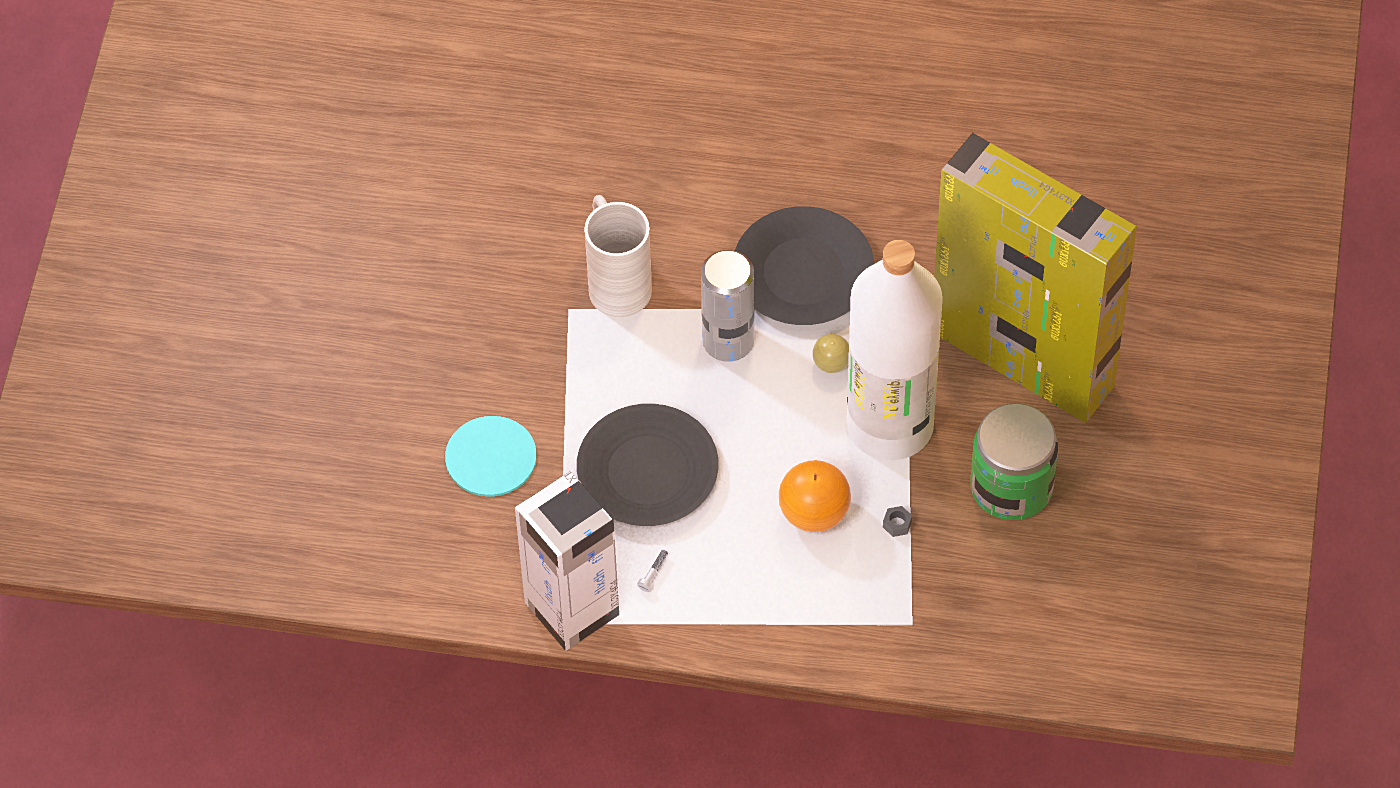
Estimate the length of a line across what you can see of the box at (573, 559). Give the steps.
Physical span ≈ 9.5 cm
Edges: (521, 565), (615, 556)
Span in the image = √((615 − 521)² + (565 − 556)²) = 94 px
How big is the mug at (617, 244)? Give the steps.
Physical span ≈ 12.1 cm
Edges: (616, 202), (620, 316)
Span in the image = √((620 − 616)² + (316 − 202)²) = 114 px
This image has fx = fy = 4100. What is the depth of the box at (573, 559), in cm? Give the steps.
Depth = focal length × physical span ÷ span in the image = 4100 × 9.5 ÷ 94 = 414.4 cm
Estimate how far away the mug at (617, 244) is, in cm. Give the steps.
Depth = focal length × physical span ÷ span in the image = 4100 × 12.1 ÷ 114 = 435.2 cm
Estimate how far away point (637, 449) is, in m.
4.110
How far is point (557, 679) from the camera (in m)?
4.698
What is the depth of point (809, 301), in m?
4.199
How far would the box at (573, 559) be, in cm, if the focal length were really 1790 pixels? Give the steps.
Depth = focal length × physical span ÷ span in the image = 1790 × 9.5 ÷ 94 = 180.9 cm
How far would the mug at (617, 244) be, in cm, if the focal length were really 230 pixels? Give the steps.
Depth = focal length × physical span ÷ span in the image = 230 × 12.1 ÷ 114 = 24.4 cm
